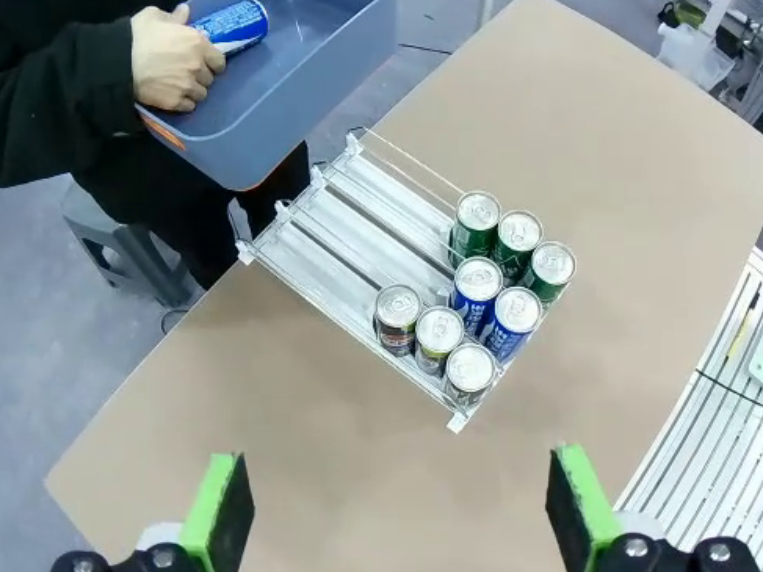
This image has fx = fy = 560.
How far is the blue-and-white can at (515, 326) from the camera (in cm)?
59.8
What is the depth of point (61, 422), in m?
1.51
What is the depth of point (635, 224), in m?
0.79
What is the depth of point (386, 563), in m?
0.62
